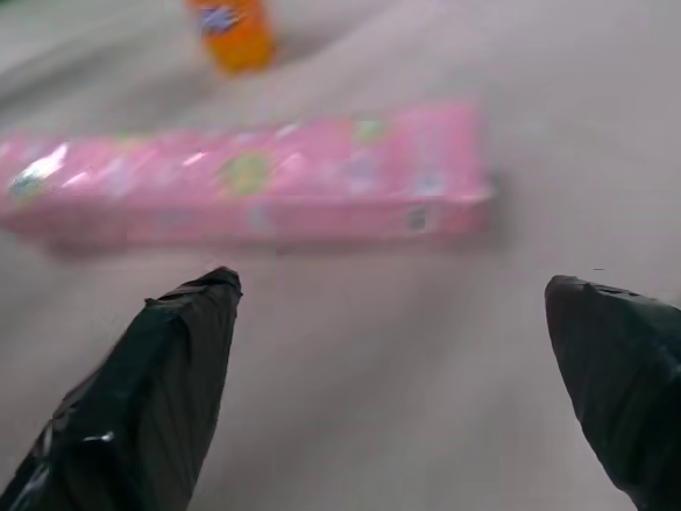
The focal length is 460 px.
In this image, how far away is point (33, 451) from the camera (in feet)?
0.189

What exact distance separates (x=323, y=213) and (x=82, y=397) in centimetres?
18.9

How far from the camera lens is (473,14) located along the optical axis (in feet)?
1.333

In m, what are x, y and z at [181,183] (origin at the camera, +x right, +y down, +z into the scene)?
(-0.083, -0.038, 0.239)

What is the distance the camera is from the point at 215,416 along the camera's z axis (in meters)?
0.086

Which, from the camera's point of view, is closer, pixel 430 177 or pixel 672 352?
pixel 672 352

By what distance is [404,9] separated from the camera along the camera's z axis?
0.422 meters

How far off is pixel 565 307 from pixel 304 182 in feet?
0.529

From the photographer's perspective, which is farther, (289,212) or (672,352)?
(289,212)

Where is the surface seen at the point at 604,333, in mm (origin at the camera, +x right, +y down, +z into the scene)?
(45, 13, 77)

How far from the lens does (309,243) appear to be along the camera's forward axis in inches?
10.56

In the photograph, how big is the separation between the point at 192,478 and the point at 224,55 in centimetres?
35.5

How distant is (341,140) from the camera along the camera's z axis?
0.783ft

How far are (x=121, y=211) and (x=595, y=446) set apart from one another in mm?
244

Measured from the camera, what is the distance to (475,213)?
0.235 metres

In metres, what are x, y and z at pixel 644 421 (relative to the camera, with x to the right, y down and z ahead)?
(0.044, 0.024, 0.066)

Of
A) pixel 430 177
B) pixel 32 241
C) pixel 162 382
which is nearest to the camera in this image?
pixel 162 382

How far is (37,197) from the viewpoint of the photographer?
0.821ft

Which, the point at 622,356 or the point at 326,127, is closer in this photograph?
the point at 622,356

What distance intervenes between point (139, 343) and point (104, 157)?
0.698 ft

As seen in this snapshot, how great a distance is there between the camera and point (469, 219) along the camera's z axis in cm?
24.0

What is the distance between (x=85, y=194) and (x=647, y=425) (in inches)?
10.36

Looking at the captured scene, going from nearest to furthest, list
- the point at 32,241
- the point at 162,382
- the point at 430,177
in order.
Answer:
the point at 162,382 → the point at 430,177 → the point at 32,241
